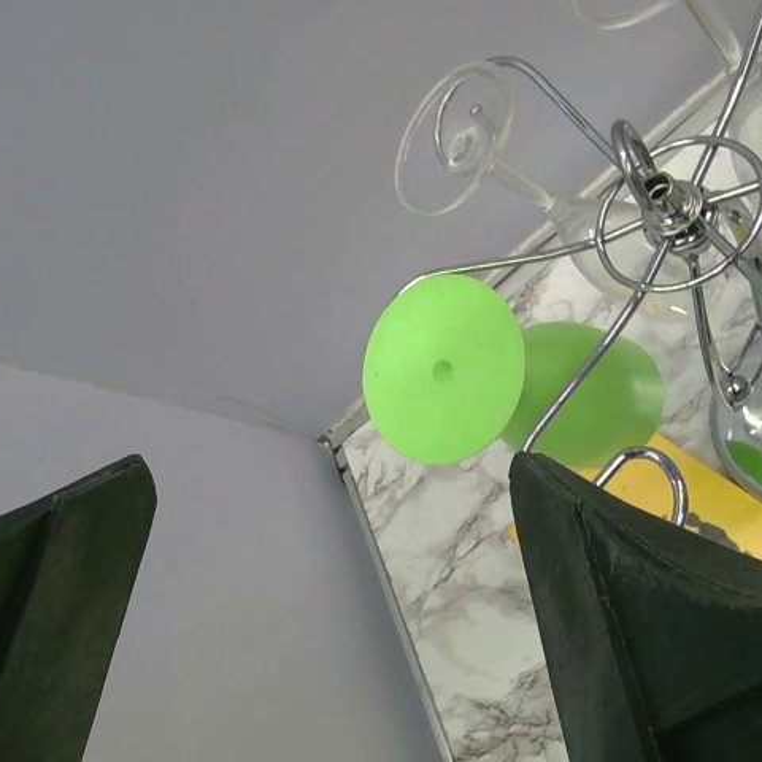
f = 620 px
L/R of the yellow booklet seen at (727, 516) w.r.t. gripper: Right
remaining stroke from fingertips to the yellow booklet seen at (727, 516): 5.2 inches
